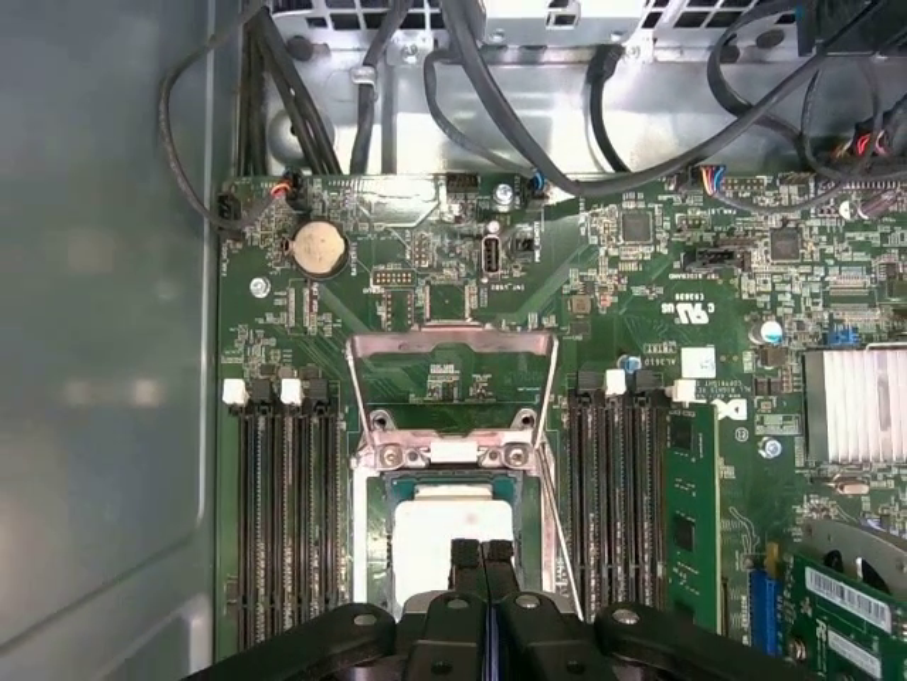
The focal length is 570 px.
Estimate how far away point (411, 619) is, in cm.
11.4
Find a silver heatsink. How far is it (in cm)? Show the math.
Position in the image: (855, 386)
Edges: (855, 351), (855, 463)
Apparent span = 463 - 351 = 112 px
Actual span ≈ 4.1 cm
Depth = focal length * actual span / apparent span = 570 * 4.1 / 112 = 20.9 cm
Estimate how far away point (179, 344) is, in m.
0.191
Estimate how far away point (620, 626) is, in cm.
10.5
